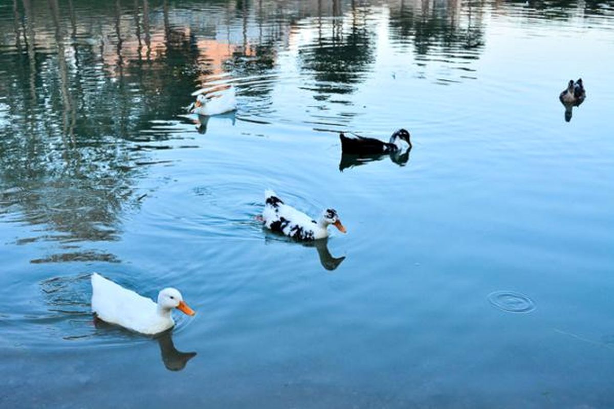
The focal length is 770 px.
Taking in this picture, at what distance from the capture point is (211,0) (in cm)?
4303

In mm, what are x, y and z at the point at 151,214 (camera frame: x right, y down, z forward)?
(-2465, 158, 12195)

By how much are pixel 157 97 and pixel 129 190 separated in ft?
24.3

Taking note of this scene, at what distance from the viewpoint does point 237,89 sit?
2130cm

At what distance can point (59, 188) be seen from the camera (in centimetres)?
1324

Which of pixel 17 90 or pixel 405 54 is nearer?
pixel 17 90

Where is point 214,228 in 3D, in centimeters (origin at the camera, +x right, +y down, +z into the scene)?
(-140, 36, 1162)

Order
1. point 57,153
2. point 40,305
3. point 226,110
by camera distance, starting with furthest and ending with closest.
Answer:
1. point 226,110
2. point 57,153
3. point 40,305

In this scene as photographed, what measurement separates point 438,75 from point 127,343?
16.6 meters

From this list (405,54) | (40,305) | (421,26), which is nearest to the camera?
(40,305)

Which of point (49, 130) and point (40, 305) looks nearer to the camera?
point (40, 305)

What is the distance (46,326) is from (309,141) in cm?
854

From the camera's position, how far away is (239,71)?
2367cm

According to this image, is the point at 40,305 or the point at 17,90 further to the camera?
the point at 17,90

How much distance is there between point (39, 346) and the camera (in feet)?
27.8

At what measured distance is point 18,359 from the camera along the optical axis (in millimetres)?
8258

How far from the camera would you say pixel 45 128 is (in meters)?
17.2

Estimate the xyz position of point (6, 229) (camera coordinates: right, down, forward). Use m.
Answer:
(-4.52, 0.37, 11.55)

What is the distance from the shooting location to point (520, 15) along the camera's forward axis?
38.4 meters

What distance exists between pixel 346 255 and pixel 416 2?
117 feet

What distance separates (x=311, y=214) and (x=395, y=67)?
13.1 m

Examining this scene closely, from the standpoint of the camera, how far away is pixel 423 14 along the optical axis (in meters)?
39.0

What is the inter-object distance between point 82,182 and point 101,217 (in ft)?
5.83
